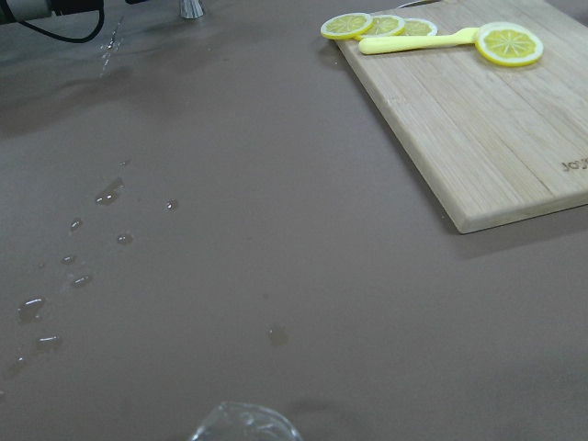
Prompt: If you measured from the camera, would the spot at <235, 107> or the spot at <501, 134> be closer?
Response: The spot at <501, 134>

Prompt: For the spot at <396, 132> and the spot at <460, 276>, which is farther from the camera?
Response: The spot at <396, 132>

Prompt: Tell me the depth offset from the spot at <249, 352> to the spot at <444, 107>.
Response: 11.4 cm

Prompt: Let me know the depth of the spot at <213, 148>.
Response: 38.4 cm

Prompt: Estimate, in the real 3D scene, the distance from the spot at <249, 352> to the spot at <213, 148>.
Response: 20.2 cm

Prompt: how far apart the spot at <444, 107> and the spot at <460, 276>
Response: 16.3 cm

